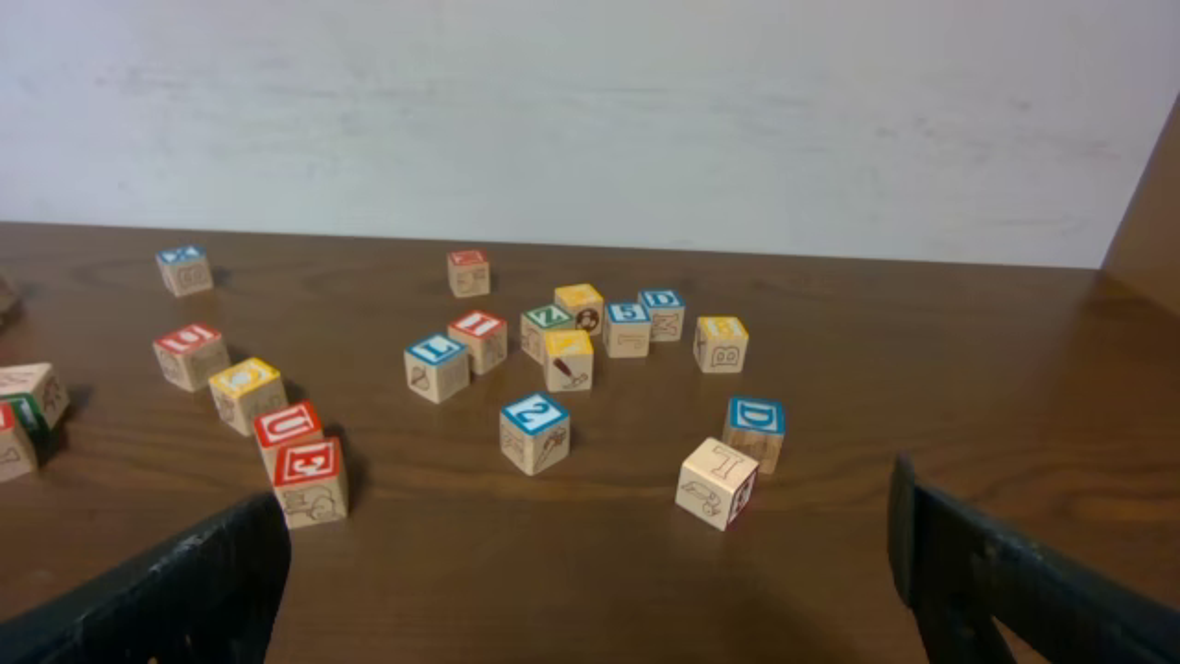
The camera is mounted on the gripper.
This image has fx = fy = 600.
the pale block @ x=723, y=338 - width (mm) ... 38
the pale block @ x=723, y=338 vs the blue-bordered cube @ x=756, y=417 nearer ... blue-bordered cube
